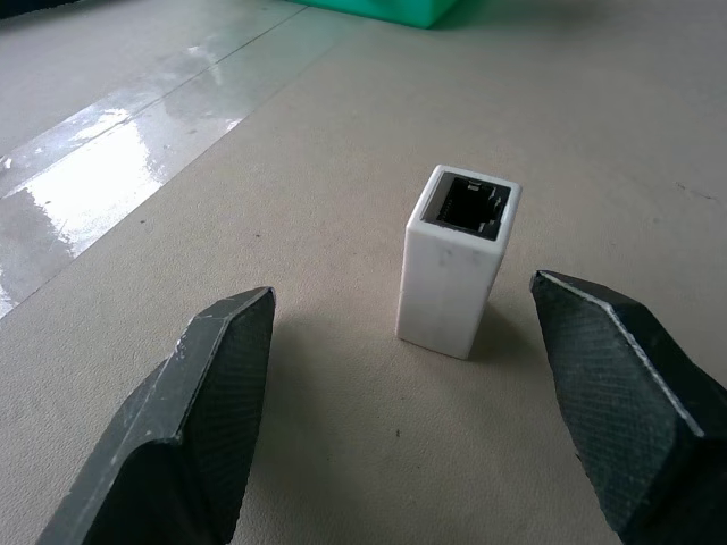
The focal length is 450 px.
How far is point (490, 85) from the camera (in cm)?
17.9
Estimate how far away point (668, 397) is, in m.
0.059
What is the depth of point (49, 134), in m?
0.161
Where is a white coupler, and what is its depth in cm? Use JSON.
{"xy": [454, 267], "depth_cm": 8.1}
